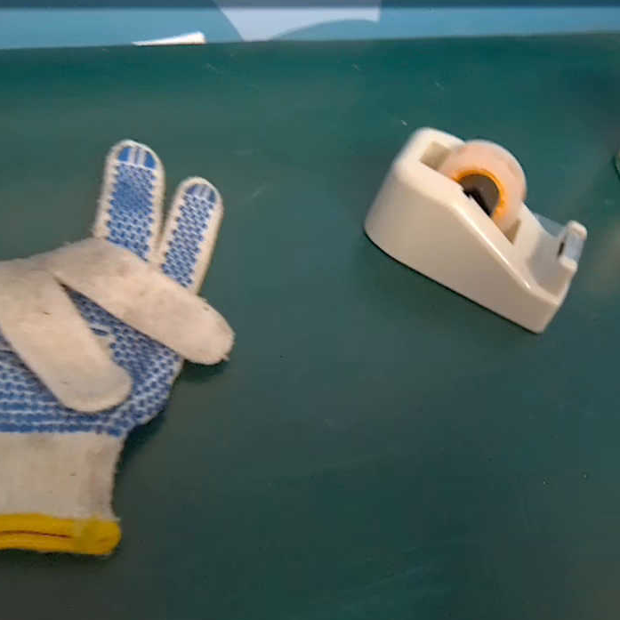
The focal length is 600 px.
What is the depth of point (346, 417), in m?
0.266
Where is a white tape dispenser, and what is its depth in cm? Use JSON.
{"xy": [451, 219], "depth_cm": 29.7}
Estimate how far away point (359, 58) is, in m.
0.412
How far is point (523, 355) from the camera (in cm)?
30.9
